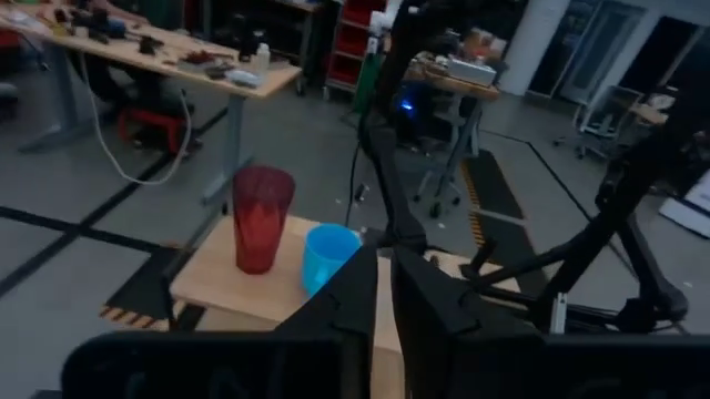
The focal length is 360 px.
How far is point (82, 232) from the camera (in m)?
1.900
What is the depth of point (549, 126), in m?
5.243
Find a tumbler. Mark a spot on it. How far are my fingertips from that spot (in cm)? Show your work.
Where the fingertips would meet: at (390, 265), depth ~ 11.0 cm
Tumbler: at (263, 216), depth ~ 51.5 cm
Ahead = object depth - fingertip depth = 51.5 - 11.0 = 40.5 cm
Right of the fingertips ~ -14.4 cm
Down from the fingertips ~ 0.0 cm
Total distance = sqrt(ahead**2 + right**2 + down**2) = sqrt(40.5**2 + (-14.4)**2 + 0.0**2) = 43.0 cm
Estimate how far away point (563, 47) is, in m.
5.258
